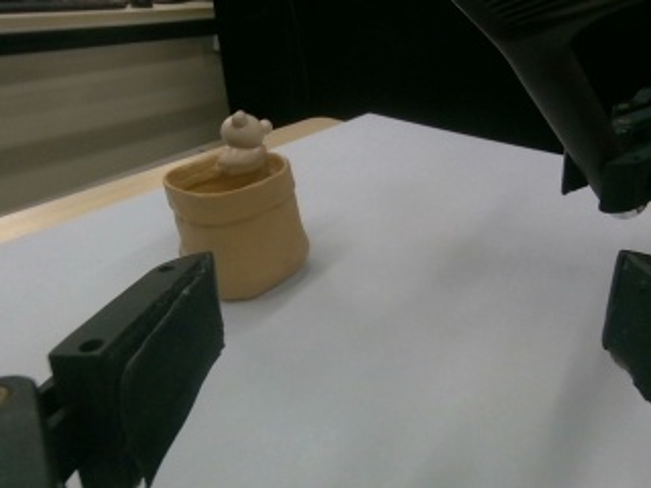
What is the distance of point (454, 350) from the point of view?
24.7cm

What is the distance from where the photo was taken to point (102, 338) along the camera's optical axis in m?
0.064

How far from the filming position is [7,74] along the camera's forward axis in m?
1.237

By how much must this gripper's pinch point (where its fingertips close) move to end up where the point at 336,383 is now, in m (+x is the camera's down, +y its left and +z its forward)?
(0.065, 0.014, 0.119)

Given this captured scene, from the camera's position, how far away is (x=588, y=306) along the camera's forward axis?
273 mm

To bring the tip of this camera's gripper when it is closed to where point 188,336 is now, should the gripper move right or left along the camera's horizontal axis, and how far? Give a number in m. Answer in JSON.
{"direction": "left", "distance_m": 0.044}

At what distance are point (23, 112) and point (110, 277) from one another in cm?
125.2

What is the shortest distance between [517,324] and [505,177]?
0.752 feet

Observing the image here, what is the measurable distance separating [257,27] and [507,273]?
1.266 meters

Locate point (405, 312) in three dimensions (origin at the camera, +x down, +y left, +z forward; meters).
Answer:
(0.043, -0.051, 0.277)

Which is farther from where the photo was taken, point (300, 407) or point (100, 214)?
point (100, 214)

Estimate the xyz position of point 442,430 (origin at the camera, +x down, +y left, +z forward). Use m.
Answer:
(0.088, -0.056, 0.204)

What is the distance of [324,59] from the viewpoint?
4.525 feet

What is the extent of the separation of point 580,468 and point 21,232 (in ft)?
1.517

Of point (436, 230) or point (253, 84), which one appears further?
point (253, 84)

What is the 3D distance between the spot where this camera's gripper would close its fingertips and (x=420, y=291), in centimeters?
18.8

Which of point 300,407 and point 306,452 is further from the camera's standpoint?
point 300,407

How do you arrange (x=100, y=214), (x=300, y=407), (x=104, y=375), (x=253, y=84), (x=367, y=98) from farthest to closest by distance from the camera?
(x=253, y=84) > (x=367, y=98) > (x=100, y=214) > (x=300, y=407) > (x=104, y=375)

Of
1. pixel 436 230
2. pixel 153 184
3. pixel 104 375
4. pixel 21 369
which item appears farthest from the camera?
pixel 153 184

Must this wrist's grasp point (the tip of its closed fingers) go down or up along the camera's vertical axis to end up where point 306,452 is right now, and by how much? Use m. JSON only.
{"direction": "down", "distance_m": 0.086}

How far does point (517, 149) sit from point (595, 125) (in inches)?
15.43

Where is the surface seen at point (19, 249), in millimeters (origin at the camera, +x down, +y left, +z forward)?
(4, 230, 355)

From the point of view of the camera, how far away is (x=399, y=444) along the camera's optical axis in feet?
0.654

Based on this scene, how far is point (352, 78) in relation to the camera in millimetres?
1301

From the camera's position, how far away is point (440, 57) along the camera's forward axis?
102.5 cm

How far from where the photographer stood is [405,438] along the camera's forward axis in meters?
0.202

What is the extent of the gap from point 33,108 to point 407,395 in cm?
145.3
